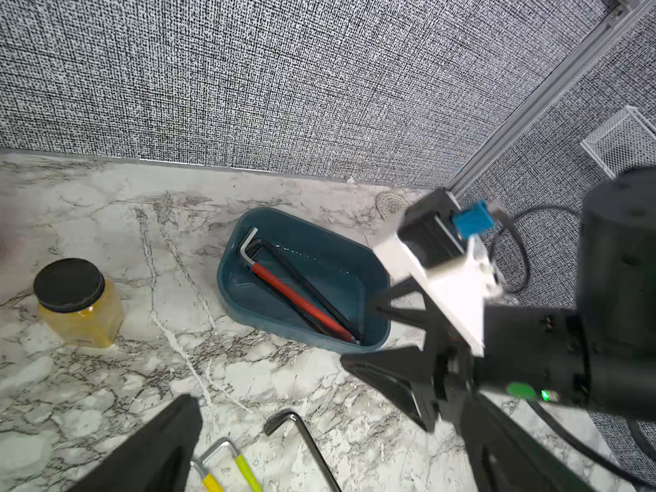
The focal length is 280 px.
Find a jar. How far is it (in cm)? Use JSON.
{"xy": [80, 308], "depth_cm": 22.7}
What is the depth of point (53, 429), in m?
0.25
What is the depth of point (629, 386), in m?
0.14
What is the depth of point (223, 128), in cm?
46.5
